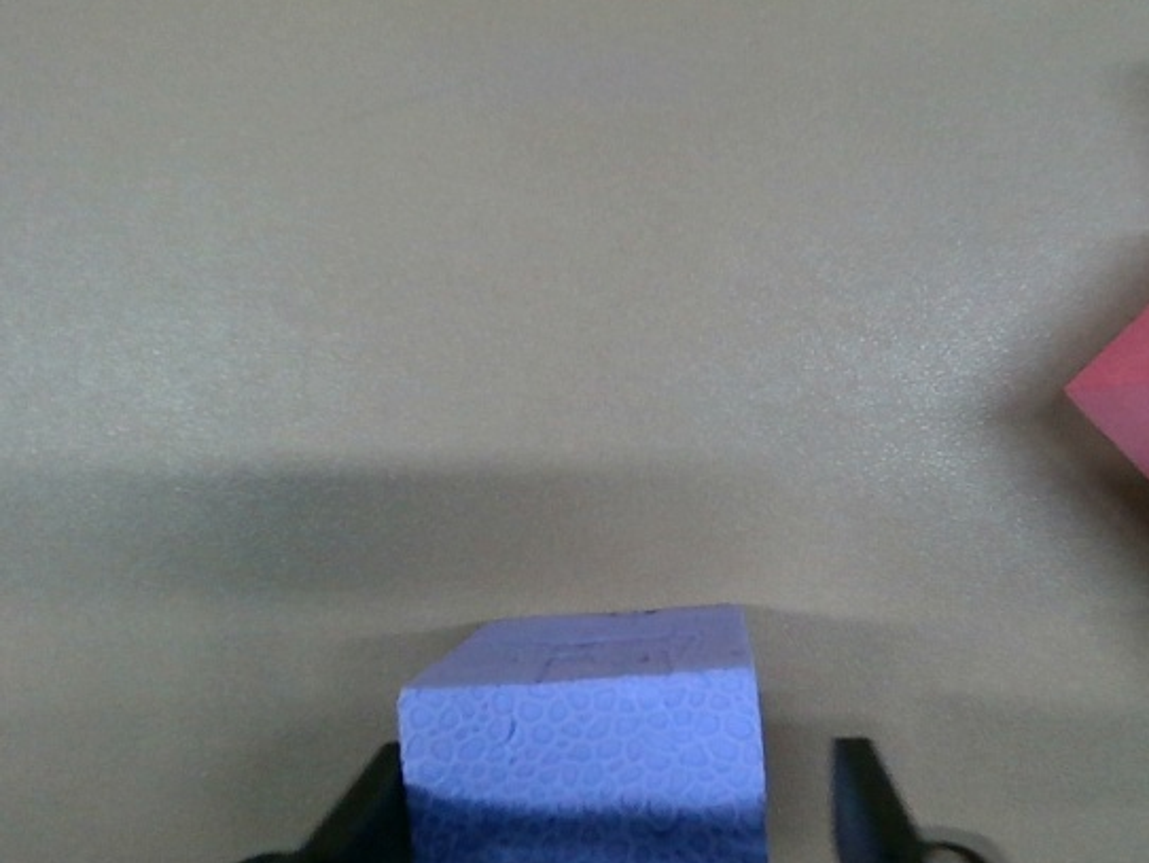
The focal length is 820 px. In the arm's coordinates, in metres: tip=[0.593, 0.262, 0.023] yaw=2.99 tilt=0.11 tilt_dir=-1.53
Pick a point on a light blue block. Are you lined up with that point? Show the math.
Light blue block: at (581, 751)
Where the gripper would land: (629, 762)
Gap right in the image ≈ -0.005 m
Gap up in the image ≈ 0.014 m
Image right, in the arm's axes = (cos(yaw), sin(yaw)) = (cos(2.99), sin(2.99)) = (-0.989, 0.151)
Image up, in the arm's axes = (-sin(yaw), cos(yaw)) = (-0.151, -0.989)
Move = gap right · image right + gap up · image up = -0.005 · (-0.989, 0.151) + 0.014 · (-0.151, -0.989) = (0.003, -0.015) m
Target = tip + move = (0.593, 0.262) + (0.003, -0.015) = (0.596, 0.247) m
Length of the move = √(0.003² + (-0.015)²) = 0.015 m
Lined up (within 0.02 m)? 0.015 < 0.02, so yes
